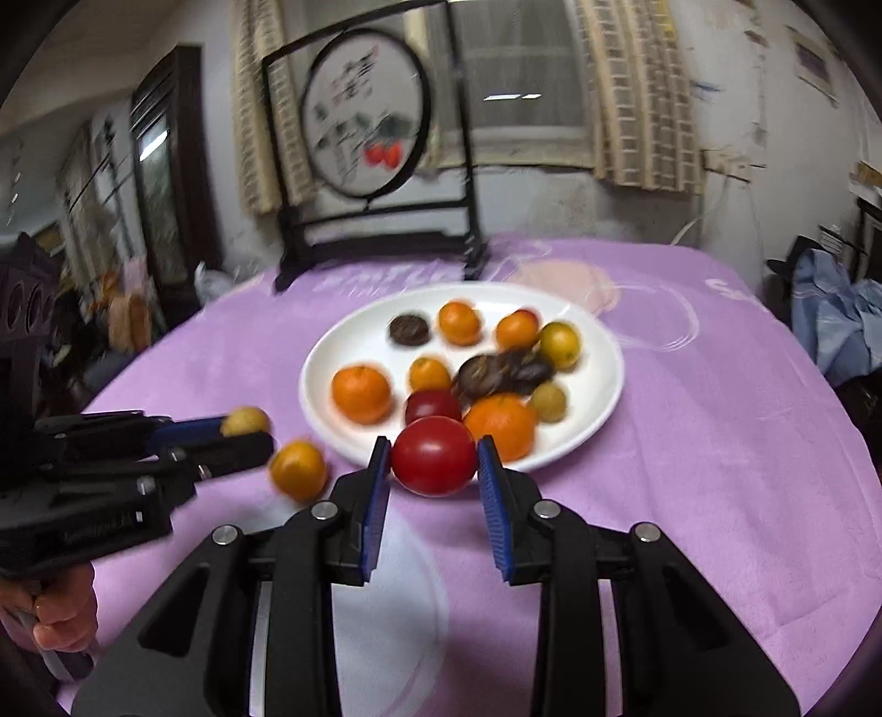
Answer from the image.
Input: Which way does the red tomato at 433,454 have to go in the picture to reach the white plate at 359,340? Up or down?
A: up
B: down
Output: A
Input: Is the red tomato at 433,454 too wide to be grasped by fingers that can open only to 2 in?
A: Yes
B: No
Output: B
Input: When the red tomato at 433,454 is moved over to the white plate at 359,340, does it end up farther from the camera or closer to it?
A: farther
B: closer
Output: A
